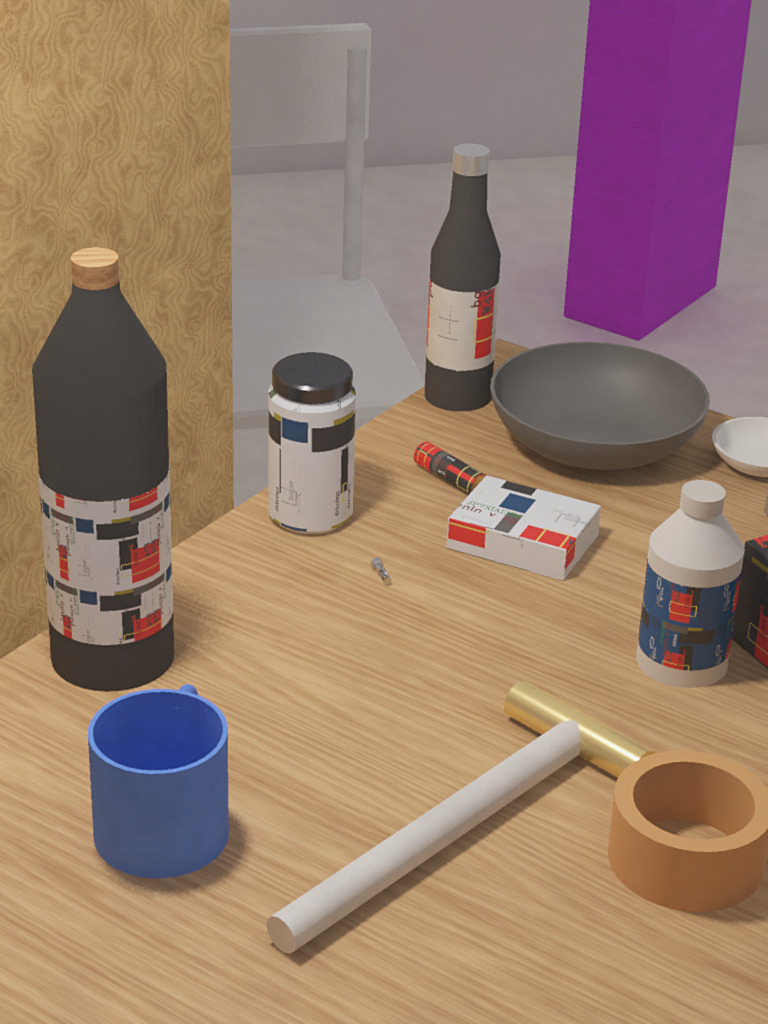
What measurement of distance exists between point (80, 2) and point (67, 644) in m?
0.656

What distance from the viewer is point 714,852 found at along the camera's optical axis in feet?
4.085

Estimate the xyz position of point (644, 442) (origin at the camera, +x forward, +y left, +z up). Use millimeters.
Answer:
(1670, -211, 56)

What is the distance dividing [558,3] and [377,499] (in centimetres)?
320.4

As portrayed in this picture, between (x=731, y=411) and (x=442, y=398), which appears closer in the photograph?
(x=442, y=398)

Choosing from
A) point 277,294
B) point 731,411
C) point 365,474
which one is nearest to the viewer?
point 365,474

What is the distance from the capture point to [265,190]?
461.4 cm

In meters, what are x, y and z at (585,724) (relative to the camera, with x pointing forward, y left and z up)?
(1.385, -0.135, -0.143)

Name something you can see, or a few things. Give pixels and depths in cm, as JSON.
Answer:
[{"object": "jar", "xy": [311, 442], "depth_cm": 158.1}]

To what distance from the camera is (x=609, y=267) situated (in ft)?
13.081

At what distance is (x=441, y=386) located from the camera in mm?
1804

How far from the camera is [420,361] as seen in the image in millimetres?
3921

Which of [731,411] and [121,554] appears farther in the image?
[731,411]

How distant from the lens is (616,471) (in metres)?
1.730

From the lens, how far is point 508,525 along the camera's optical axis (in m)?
1.596

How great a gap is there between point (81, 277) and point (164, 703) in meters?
0.276

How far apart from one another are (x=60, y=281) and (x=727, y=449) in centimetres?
63.0

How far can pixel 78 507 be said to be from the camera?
1.368m
